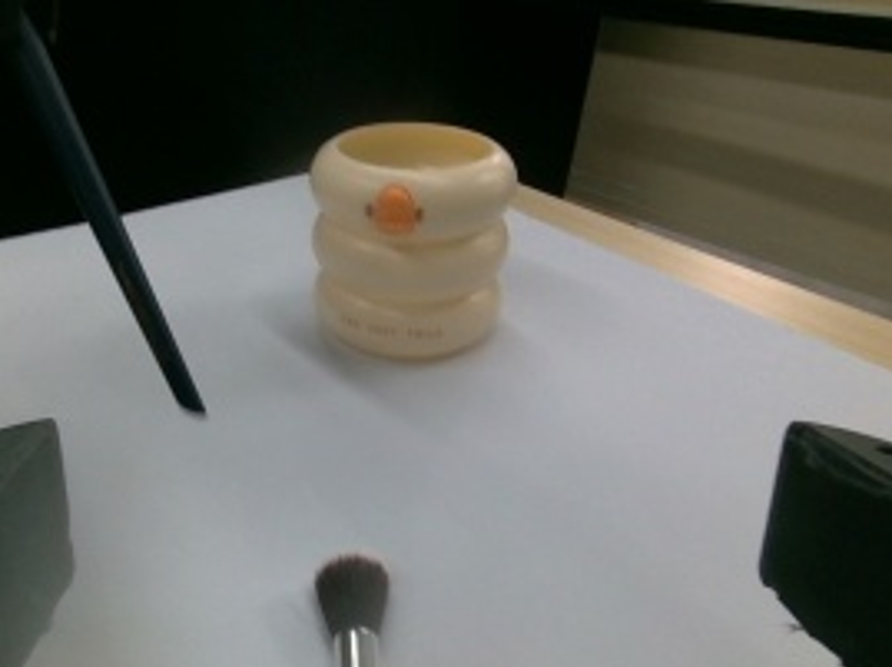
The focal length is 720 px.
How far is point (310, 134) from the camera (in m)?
1.02
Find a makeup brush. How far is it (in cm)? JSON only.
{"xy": [353, 582], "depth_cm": 23.6}
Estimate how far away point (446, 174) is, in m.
0.32
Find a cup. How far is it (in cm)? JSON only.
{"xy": [412, 180], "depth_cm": 31.9}
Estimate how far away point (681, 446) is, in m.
0.32
